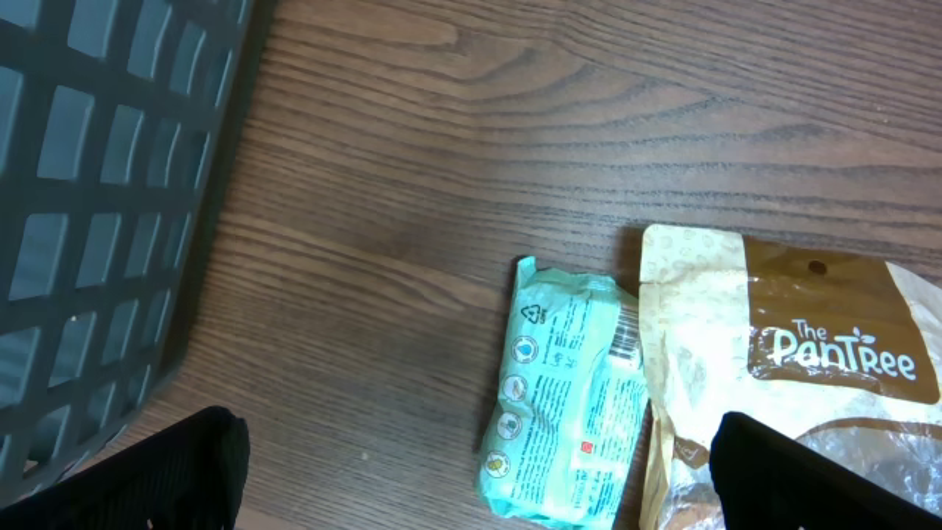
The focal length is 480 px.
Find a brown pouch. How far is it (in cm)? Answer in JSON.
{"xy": [792, 331], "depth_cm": 19.7}
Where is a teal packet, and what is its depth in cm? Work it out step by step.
Position in the image: (564, 429)
Endpoints: (500, 384), (643, 412)
Size in the image = √((643 − 500)² + (412 − 384)²) = 146 px
Real size ≈ 7.0 cm
Depth = focal length × real size / size in the image = 480 × 7.0 / 146 = 23.0 cm
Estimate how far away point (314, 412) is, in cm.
26.4
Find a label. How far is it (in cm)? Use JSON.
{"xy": [835, 331], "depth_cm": 19.6}
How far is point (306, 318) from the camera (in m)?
0.259
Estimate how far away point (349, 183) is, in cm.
25.2
